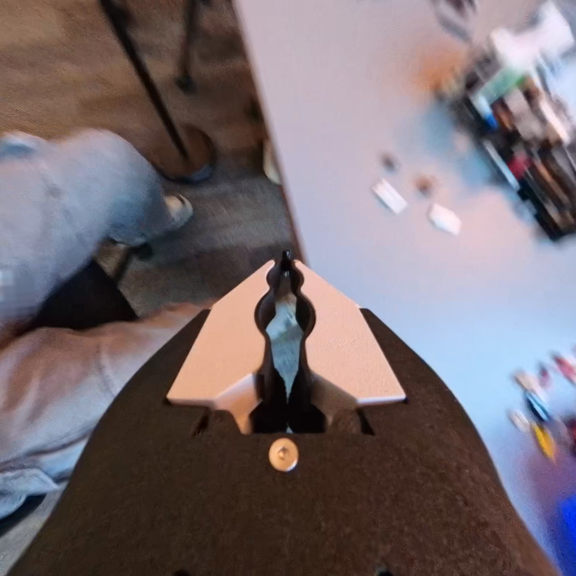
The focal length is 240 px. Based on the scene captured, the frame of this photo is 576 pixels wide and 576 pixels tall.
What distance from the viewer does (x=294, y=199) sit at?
0.234 meters

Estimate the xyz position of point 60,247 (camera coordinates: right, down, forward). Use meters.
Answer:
(-0.328, -0.058, 0.349)

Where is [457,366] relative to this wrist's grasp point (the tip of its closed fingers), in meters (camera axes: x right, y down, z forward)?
(0.164, 0.090, 0.080)

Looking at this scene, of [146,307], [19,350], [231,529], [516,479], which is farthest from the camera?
[146,307]

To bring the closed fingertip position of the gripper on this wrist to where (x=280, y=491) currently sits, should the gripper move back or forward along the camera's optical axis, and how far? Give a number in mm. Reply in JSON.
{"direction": "back", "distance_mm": 108}

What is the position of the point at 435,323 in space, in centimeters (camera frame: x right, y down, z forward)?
(14.3, 3.4, 23.5)

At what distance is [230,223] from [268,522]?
1003 mm

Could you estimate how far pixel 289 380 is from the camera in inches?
35.58

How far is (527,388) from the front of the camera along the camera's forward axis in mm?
236

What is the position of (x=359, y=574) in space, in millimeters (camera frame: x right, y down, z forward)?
(11, 43, 36)

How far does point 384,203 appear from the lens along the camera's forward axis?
0.793 ft

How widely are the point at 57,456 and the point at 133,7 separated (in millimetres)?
1622

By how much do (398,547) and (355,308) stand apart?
0.067 meters

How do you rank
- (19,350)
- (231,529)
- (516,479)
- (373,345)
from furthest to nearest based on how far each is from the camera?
(19,350), (516,479), (373,345), (231,529)

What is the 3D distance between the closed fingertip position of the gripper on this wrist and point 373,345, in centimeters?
8.6

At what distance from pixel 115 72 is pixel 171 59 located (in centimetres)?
23.0

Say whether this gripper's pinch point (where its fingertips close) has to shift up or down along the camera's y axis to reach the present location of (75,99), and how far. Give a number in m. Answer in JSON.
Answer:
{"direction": "up", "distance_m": 0.734}

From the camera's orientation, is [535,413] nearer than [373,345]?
No

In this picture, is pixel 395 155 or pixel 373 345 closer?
pixel 373 345

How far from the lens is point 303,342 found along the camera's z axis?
8.0 cm

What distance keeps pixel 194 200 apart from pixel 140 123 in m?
0.385

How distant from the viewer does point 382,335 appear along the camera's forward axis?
0.083m

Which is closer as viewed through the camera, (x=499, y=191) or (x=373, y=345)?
(x=373, y=345)

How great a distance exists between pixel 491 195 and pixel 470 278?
9.3 cm

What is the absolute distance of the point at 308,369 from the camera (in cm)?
7.2

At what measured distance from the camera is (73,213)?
358 mm

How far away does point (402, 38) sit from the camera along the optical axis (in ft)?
0.866
